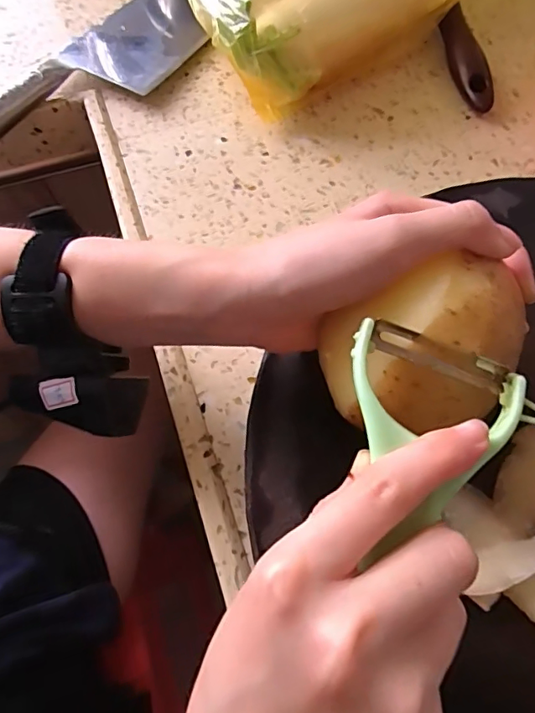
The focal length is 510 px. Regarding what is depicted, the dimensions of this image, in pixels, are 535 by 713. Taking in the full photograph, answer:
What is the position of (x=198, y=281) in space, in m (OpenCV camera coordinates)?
(-0.028, -0.031, 0.203)

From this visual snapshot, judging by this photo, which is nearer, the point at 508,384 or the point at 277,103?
the point at 508,384

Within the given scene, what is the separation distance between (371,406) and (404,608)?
57 millimetres

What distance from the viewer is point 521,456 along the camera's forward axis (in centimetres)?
22.9

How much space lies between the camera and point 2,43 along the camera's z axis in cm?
41.9

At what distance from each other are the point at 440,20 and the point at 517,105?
0.098m

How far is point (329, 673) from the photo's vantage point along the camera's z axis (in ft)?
0.465

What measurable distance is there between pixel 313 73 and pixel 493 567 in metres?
0.316

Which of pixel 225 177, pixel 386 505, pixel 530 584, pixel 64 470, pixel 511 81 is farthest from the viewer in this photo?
pixel 64 470

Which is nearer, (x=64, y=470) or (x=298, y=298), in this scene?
(x=298, y=298)

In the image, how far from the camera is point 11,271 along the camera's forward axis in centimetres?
23.0

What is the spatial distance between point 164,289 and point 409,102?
0.301 m

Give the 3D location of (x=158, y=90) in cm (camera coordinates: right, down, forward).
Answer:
(-8.8, -21.6, 38.5)

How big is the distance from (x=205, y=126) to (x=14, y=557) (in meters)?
0.386

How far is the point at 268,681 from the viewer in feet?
0.490

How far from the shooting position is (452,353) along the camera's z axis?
0.185m

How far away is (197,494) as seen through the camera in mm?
269

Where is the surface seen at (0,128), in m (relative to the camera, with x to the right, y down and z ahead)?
(-0.197, -0.169, 0.349)

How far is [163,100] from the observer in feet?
1.277

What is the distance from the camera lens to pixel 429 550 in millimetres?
157

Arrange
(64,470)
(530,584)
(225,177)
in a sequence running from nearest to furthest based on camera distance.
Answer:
(530,584), (225,177), (64,470)

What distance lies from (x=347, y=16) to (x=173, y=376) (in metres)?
0.286
